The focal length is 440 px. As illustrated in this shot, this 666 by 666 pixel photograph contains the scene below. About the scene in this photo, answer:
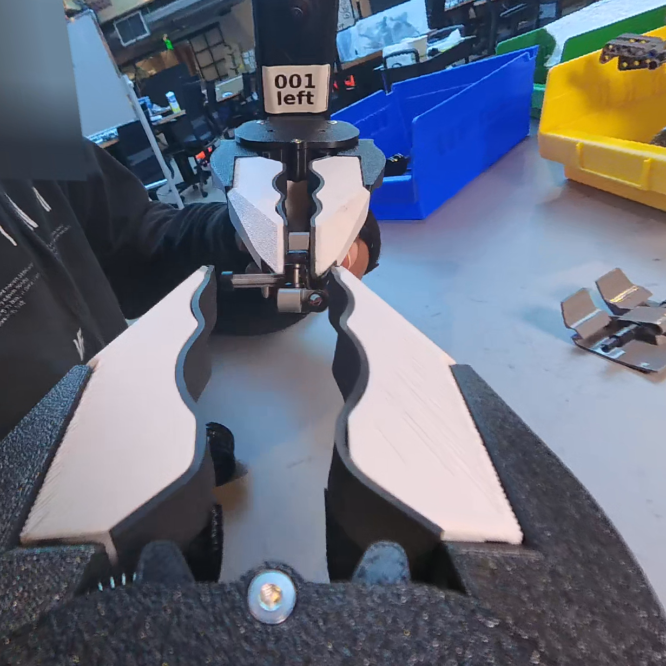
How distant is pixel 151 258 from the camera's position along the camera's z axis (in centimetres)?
36.9

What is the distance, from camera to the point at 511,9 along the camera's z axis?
374.6cm

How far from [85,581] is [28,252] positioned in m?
0.256

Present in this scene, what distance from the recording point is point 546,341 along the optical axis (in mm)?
274

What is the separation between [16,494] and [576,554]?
0.268 ft

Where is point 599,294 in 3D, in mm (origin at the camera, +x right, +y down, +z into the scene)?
(163, -26, 299)

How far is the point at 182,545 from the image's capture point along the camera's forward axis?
0.073 m

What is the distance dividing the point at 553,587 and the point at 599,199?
424mm

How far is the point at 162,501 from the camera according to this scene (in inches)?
2.54

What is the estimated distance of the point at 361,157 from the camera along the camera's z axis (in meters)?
0.231

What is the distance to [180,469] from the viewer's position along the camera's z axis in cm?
6.9

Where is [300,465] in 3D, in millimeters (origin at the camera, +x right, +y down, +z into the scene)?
(-20, 71, 240)

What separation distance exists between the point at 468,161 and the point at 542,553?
0.509 metres

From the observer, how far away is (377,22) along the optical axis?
2.531 meters

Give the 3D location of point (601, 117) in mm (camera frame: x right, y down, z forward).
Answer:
(245, -204, 437)

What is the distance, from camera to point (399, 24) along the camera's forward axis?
8.268ft
